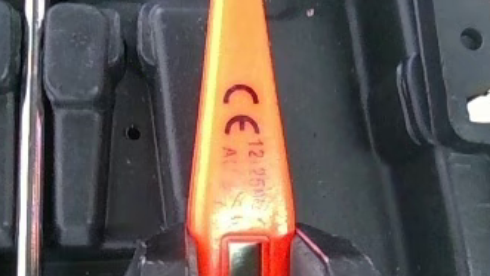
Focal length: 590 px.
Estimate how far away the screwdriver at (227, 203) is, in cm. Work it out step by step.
Real size ≈ 1.6 cm
Edges: (189, 204), (291, 202)
Apparent size = √((291 - 189)² + (204 - 202)²) = 102 px
Depth = focal length · real size / apparent size = 590 · 1.6 / 102 = 9.3 cm
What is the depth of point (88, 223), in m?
0.116
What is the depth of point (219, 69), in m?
0.093
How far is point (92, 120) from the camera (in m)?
0.118
